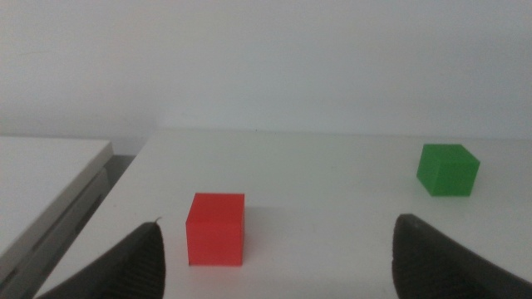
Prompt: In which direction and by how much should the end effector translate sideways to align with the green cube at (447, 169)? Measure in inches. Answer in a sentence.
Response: The arm's lateral step to align the jaws with the green cube at (447, 169) is 8.6 in to the right.

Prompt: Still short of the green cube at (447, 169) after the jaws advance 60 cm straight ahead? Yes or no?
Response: No.

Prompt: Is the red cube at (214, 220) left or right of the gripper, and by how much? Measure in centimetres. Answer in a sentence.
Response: Measured sideways from the fingers, the position of the red cube at (214, 220) is 5.1 cm to the left.

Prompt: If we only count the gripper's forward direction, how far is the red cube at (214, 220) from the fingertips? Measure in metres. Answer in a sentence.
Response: Along where the gripper points, the separation between its tips and the red cube at (214, 220) is 0.193 m.

